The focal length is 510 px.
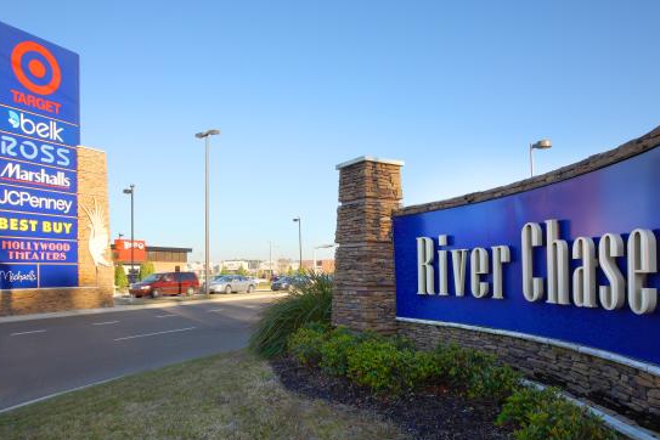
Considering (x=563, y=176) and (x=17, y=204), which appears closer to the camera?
(x=563, y=176)

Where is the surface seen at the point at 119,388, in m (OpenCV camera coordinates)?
(-3.10, 2.49, 7.41)

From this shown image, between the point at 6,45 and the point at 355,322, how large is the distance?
823 inches

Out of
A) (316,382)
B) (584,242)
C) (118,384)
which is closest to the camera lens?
(584,242)

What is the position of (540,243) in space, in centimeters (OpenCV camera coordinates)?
(232, 27, 574)

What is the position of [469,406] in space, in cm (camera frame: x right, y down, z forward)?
(136, 183, 498)

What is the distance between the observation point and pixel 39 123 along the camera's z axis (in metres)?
22.5

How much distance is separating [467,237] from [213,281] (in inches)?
1258

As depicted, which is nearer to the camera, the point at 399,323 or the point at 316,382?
the point at 316,382

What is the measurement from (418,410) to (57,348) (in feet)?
34.5

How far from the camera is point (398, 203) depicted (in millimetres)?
8833

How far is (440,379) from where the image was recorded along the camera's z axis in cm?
576

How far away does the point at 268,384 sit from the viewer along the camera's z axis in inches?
261

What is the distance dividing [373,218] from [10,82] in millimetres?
19870

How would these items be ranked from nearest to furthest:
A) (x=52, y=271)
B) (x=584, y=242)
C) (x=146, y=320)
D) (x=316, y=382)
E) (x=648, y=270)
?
(x=648, y=270), (x=584, y=242), (x=316, y=382), (x=146, y=320), (x=52, y=271)

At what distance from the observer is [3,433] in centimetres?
553

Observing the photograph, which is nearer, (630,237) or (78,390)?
(630,237)

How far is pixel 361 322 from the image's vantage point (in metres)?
8.24

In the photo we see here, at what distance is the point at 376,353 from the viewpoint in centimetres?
615

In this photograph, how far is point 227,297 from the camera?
3079cm

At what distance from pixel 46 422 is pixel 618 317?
616cm

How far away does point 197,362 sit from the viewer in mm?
8993

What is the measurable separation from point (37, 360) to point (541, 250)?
1028cm
